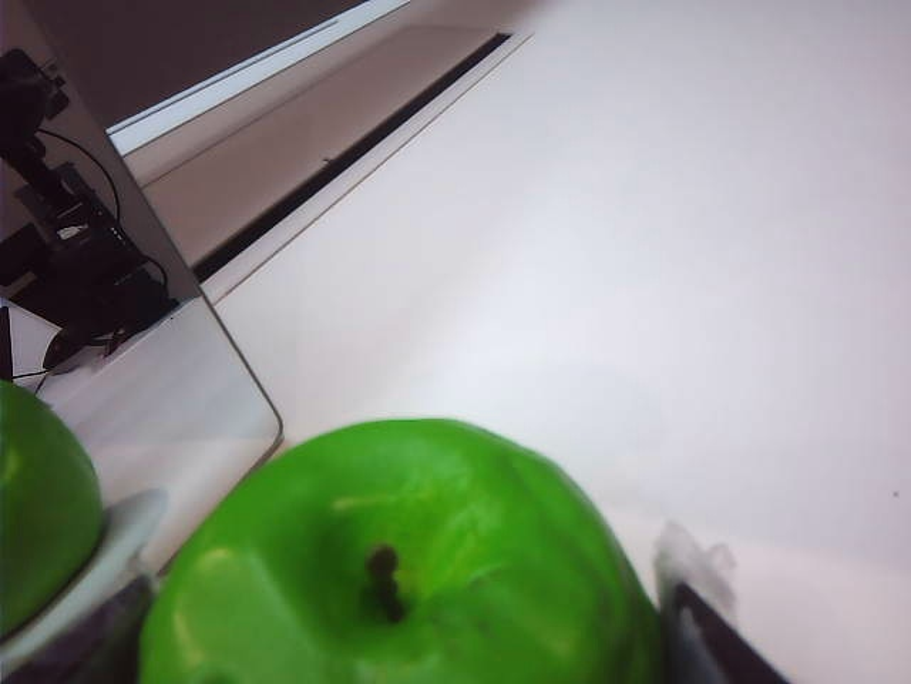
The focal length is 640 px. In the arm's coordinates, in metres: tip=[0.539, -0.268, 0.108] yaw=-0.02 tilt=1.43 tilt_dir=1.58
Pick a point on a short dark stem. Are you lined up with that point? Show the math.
Short dark stem: at (385, 559)
Going straight down, the gripper lands at: (404, 602)
Offset right in the image ≈ -0.002 m
Offset up in the image ≈ 0.003 m
Image right, in the arm's axes = (cos(yaw), sin(yaw)) = (cos(-0.02), sin(-0.02)) = (1.000, -0.020)
Image up, in the arm's axes = (-sin(yaw), cos(yaw)) = (0.020, 1.000)
Move = offset right × image right + offset up × image up = -0.002 × (1.000, -0.020) + 0.003 × (0.020, 1.000) = (-0.002, 0.003) m
Goal = tip + move = (0.539, -0.268) + (-0.002, 0.003) = (0.537, -0.265) m
Distance to move = √((-0.002)² + 0.003²) = 0.004 m
Lined up (within 0.02 m)? 0.004 < 0.02, so yes
